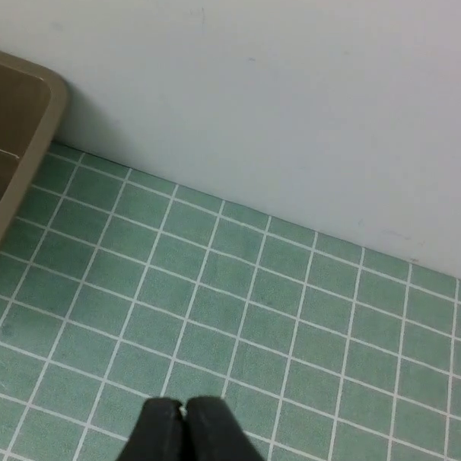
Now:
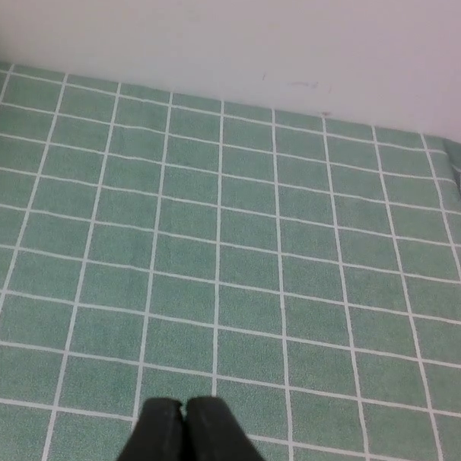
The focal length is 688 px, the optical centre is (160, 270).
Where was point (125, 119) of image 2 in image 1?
[222, 244]
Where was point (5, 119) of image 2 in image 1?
[114, 233]
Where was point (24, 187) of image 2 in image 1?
[120, 313]
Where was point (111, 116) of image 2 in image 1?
[209, 240]
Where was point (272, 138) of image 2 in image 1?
[356, 283]
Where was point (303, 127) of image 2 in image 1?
[388, 273]
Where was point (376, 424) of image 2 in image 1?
out of view
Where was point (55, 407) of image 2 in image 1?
out of view
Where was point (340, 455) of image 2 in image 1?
out of view
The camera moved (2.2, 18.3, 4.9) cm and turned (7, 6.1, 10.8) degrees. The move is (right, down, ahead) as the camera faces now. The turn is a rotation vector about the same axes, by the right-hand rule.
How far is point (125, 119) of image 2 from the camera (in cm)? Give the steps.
Same point in image 1: (222, 244)
Lens distortion: small
Corrected for the turn = (222, 244) rotated by (-7, -6.1, -10.8) degrees = (151, 323)
Shift in y = 323 − 119 = 204 px
Pixels from centre = 323 − 270 = 53 px
Depth = (focal length × move down − pixels from centre × move ahead) ÷ shift = (688 × 18.3 − 53 × 4.9) ÷ 204 = (12590.4 − 259.7) ÷ 204 = 12330.7 ÷ 204 = 60.4 cm
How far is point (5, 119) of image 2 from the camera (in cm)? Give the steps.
Same point in image 1: (114, 233)
Lens distortion: small
Corrected for the turn = (114, 233) rotated by (-7, -6.1, -10.8) degrees = (42, 333)
Shift in y = 333 − 119 = 214 px
Pixels from centre = 333 − 270 = 63 px
Depth = (focal length × move down − pixels from centre × move ahead) ÷ shift = (688 × 18.3 − 63 × 4.9) ÷ 214 = (12590.4 − 308.7) ÷ 214 = 12281.7 ÷ 214 = 57.4 cm
